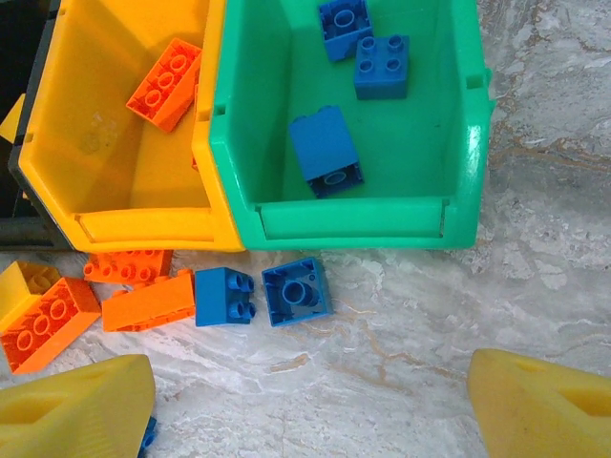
If the wrist camera were rolled a full turn about its viewing axis before the shot, which side of the glossy orange brick seen at (164,95) would the blue brick seen at (383,57) appear on, right or left? Answer: right
Suppose someone pokes the yellow-orange bin seen at (117,183) so it slides left in the picture; does it go toward the centre or away from the centre of the frame? Answer: away from the centre
If a tape measure were stretched from the blue brick seen at (383,57) to the glossy orange brick seen at (164,95), which way would it unroll in the image, left or right? Answer: left
